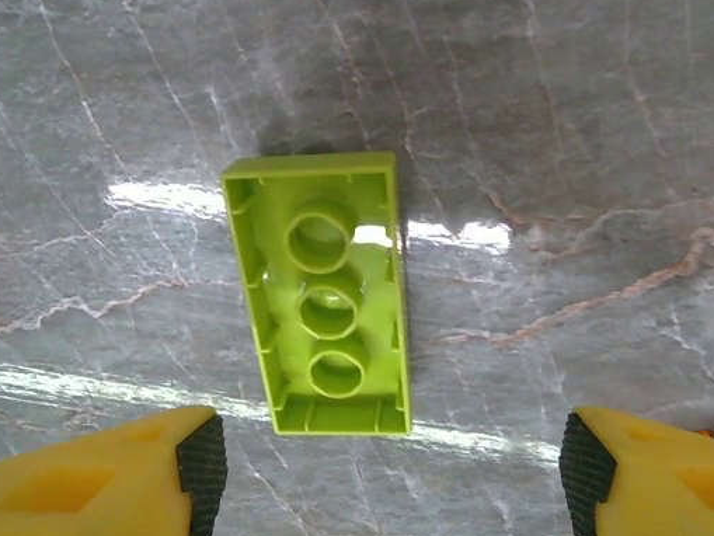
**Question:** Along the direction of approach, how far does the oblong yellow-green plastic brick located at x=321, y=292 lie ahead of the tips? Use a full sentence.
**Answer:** The remaining forward travel before the fingers are even with the oblong yellow-green plastic brick located at x=321, y=292 is 2.8 centimeters.

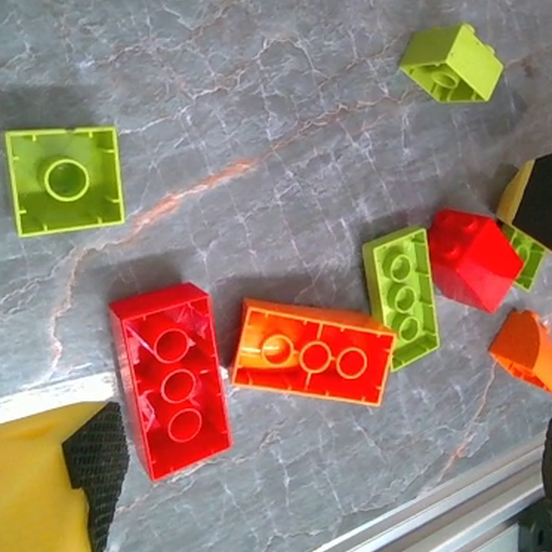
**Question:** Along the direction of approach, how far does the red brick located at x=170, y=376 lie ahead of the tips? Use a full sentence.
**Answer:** The remaining forward travel before the fingers are even with the red brick located at x=170, y=376 is 9.4 centimeters.

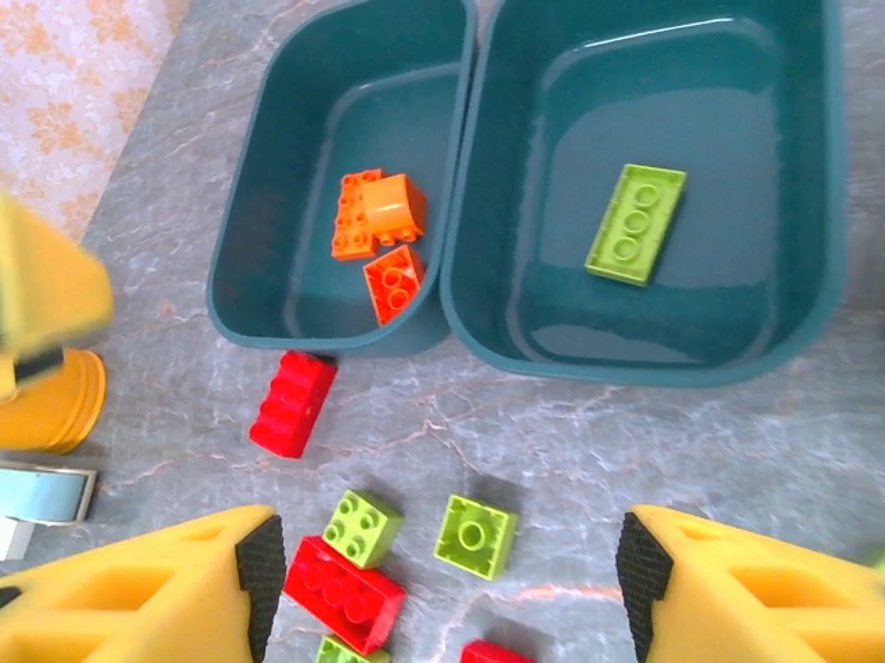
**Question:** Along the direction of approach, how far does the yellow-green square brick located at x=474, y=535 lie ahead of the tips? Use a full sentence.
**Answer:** The remaining forward travel before the fingers are even with the yellow-green square brick located at x=474, y=535 is 12.8 centimeters.

